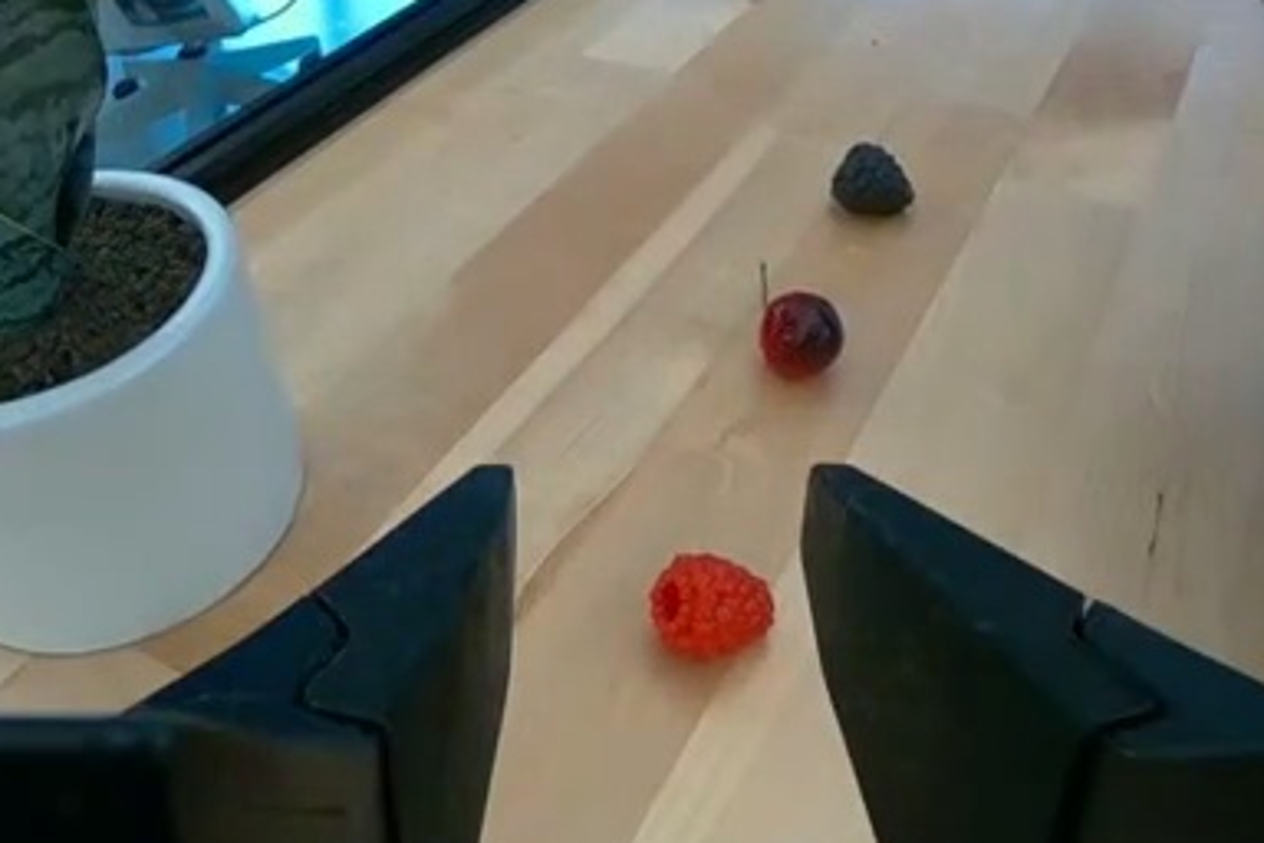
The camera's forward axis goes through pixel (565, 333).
Question: Hey, could you tell me where the raspberry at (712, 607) sits relative to the gripper camera? Give me x, y, z in centimetres, with the axes defined as x right, y down, z forward.
Answer: [3.1, 5.9, 22.9]

